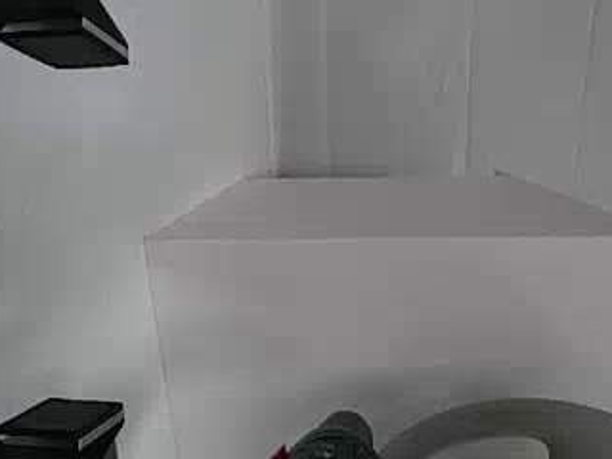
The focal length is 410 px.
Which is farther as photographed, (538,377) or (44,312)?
(538,377)

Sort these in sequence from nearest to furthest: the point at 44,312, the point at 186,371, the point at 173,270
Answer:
1. the point at 44,312
2. the point at 173,270
3. the point at 186,371

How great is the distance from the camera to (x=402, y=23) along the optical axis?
79.7cm

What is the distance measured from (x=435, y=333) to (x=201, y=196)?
28.5 centimetres

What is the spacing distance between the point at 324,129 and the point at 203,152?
17.34 inches

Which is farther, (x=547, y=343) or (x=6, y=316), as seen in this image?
(x=547, y=343)

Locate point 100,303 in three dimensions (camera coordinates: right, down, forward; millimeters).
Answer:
(-135, 49, 281)

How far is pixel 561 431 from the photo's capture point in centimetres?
24.9

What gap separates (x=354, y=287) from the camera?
12.67 inches

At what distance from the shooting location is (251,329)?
34.1cm

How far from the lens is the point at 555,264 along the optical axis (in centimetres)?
30.0

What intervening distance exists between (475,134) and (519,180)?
0.347 m

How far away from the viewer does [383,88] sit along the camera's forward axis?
832 mm

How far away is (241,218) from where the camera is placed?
0.389 m

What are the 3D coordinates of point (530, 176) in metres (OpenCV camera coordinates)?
(0.476, -0.111, 0.841)

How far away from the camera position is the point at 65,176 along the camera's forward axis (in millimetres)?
253

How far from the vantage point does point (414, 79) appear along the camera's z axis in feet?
2.689

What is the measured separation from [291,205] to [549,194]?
11.23 inches

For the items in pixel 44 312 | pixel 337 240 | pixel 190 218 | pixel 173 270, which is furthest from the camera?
pixel 190 218

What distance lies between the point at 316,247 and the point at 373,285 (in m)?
0.054

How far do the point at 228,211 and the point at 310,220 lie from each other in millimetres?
98

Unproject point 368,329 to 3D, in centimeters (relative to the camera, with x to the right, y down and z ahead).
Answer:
(5.1, 8.1, 33.0)

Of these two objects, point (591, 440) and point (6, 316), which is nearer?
point (6, 316)
